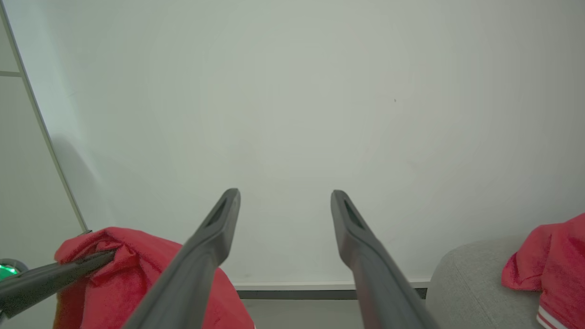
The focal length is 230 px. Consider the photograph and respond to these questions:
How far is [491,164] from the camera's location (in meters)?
0.548

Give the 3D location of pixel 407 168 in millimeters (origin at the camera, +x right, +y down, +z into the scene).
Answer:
(293, 10, 593)

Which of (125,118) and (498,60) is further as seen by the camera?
(125,118)

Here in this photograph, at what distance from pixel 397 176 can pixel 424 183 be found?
68 mm

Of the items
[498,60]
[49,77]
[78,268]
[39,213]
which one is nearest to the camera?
[78,268]

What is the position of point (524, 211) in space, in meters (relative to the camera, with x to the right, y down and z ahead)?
(0.581, 0.117, 0.556)

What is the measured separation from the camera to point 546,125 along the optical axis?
502 millimetres

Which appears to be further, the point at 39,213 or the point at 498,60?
the point at 39,213

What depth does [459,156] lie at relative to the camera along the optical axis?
0.560 metres

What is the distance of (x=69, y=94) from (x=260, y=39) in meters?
0.688

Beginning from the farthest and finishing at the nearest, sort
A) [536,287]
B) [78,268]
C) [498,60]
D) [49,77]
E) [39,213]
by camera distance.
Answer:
1. [49,77]
2. [39,213]
3. [498,60]
4. [536,287]
5. [78,268]

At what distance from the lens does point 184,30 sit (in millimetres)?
621

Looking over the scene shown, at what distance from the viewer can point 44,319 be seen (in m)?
0.569

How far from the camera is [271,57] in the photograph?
1.959ft

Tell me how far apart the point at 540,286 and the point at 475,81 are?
0.438 meters

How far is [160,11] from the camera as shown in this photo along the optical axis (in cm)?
61.9

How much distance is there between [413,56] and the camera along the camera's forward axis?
53.2cm

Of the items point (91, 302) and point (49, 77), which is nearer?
point (91, 302)

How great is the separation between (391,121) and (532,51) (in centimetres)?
30.9

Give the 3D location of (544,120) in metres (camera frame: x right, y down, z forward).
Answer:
(0.560, -0.099, 0.501)

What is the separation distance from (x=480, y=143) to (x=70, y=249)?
0.739 m

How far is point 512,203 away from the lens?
558 mm

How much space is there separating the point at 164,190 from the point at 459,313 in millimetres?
830
